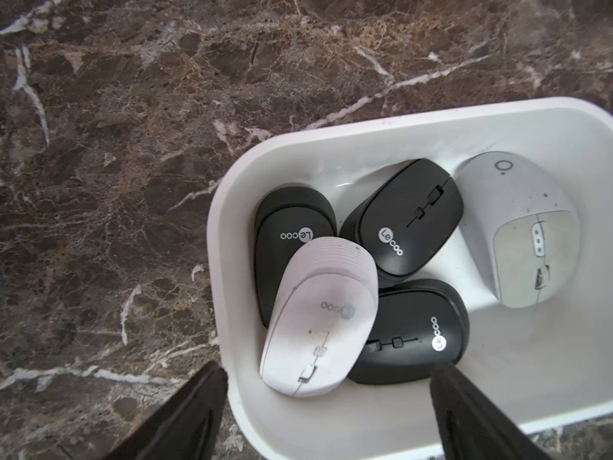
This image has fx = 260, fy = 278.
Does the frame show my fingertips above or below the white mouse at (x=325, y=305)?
The fingertips appear below the white mouse at (x=325, y=305) in the frame.
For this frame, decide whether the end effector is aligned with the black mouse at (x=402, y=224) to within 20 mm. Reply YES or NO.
NO.
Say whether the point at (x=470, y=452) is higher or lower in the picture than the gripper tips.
The point at (x=470, y=452) is lower in the picture.
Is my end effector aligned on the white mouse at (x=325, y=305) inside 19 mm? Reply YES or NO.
YES.
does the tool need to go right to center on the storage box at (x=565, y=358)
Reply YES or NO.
YES.
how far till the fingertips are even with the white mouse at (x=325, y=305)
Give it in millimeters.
Close to 43 mm.
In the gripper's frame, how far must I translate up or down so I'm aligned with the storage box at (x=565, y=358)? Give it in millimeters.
Move the gripper 63 mm down.
